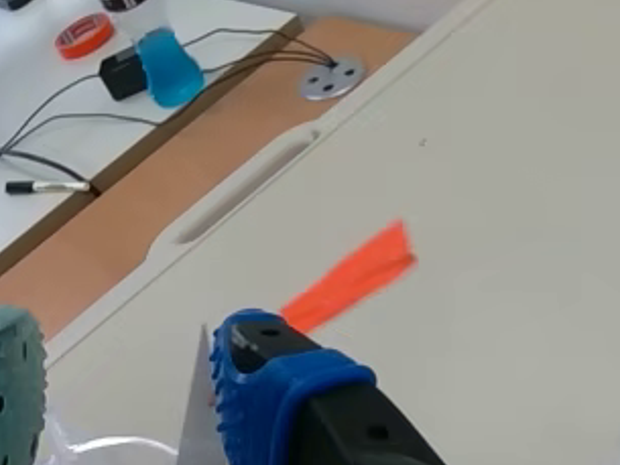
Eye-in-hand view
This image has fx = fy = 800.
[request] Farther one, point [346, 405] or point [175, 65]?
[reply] point [175, 65]
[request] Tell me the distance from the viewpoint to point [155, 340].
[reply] 38.3 cm
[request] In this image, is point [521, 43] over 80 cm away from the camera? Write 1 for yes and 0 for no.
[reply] 0
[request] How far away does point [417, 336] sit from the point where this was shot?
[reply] 34.1 cm
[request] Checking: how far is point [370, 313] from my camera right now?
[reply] 35.8 cm
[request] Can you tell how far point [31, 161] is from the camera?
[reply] 99.5 cm
